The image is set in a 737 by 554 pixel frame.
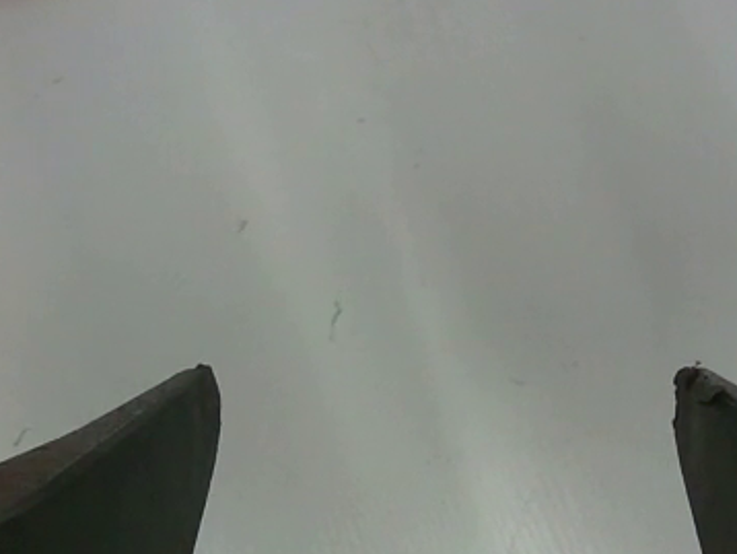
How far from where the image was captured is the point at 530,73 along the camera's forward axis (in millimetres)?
370

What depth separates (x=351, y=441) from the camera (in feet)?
1.107

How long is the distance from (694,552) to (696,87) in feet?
0.693

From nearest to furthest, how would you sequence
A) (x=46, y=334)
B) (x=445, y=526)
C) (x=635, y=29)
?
(x=445, y=526), (x=46, y=334), (x=635, y=29)

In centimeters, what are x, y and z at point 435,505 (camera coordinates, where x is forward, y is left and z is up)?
(33.1, -2.8, -9.5)

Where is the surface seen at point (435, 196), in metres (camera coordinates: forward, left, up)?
(0.359, -0.030, 0.036)

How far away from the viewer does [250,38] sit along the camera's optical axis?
37.7cm

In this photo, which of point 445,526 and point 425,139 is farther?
point 425,139

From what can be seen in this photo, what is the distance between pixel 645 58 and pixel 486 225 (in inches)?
4.45

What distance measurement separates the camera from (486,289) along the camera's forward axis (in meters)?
0.349

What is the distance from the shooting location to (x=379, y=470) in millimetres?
335

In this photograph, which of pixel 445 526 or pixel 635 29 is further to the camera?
pixel 635 29

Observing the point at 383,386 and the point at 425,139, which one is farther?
the point at 425,139

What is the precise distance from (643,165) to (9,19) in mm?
295

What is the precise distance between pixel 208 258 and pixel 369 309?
73 millimetres

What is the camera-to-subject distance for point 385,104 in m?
0.369

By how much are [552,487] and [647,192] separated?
13.9 cm

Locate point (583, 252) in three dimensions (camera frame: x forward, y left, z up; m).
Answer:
(0.351, -0.096, 0.011)

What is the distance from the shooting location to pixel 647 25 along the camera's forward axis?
1.225ft

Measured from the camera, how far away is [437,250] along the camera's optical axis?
353 mm

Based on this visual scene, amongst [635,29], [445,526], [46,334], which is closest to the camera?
[445,526]

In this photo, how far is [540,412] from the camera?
13.27 inches

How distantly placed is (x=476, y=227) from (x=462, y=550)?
0.138 m
